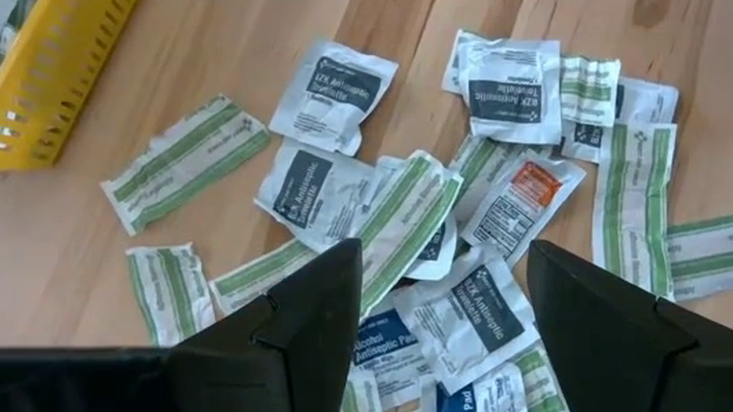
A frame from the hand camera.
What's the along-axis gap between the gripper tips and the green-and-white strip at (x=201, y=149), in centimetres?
Approx. 12.2 centimetres.
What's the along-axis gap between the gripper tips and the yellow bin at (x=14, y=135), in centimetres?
Approx. 9.5 centimetres.
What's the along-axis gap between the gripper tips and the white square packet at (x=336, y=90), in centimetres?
Approx. 13.6 centimetres.
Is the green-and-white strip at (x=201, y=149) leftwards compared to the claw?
Yes.
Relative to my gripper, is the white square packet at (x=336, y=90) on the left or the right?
Left!
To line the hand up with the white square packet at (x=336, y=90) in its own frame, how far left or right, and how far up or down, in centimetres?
The gripper should go 4.6 centimetres to the left and 2.4 centimetres up.
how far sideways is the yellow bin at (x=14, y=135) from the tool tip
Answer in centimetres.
It's 18.4 centimetres to the left.
